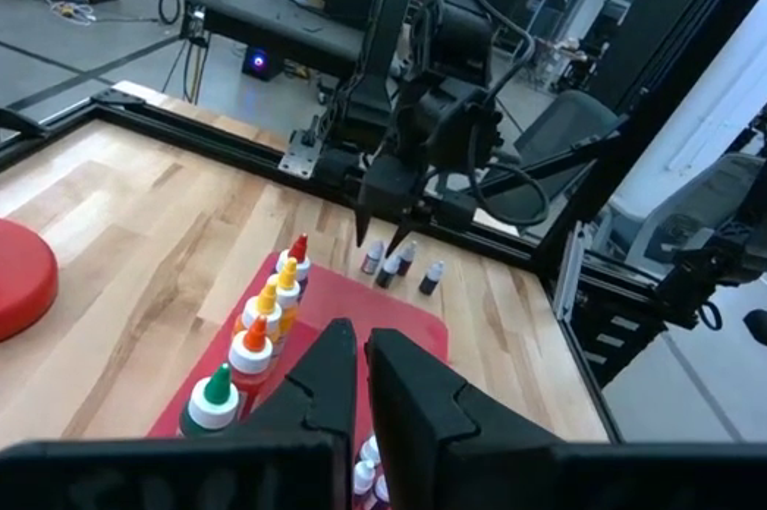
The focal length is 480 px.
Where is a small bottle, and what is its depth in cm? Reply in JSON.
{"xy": [207, 416], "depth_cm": 26.4}
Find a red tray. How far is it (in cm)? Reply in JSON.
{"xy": [338, 298], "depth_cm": 54.2}
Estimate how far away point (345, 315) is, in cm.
52.2
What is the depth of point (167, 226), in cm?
54.9
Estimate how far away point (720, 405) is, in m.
2.256
